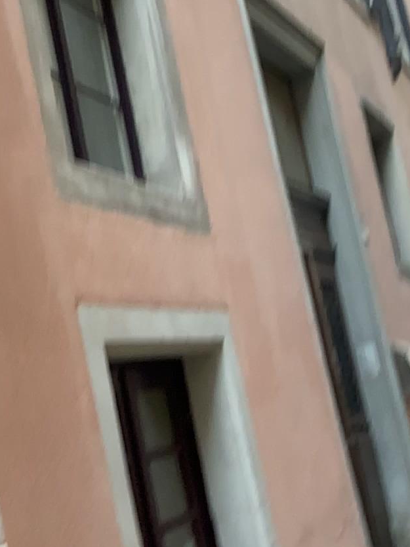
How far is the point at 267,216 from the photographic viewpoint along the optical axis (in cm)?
491

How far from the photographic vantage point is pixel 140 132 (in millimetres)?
4097

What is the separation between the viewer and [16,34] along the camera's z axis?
9.89 ft

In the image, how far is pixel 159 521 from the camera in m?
3.80

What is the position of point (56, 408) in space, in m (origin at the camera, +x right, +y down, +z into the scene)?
(-0.39, 0.35, 2.72)

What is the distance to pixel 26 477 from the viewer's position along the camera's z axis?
250 centimetres

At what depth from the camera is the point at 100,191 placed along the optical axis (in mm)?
3384

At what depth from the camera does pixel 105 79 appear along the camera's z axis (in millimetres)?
4044

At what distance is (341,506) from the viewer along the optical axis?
16.2ft

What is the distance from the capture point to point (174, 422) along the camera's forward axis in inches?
163
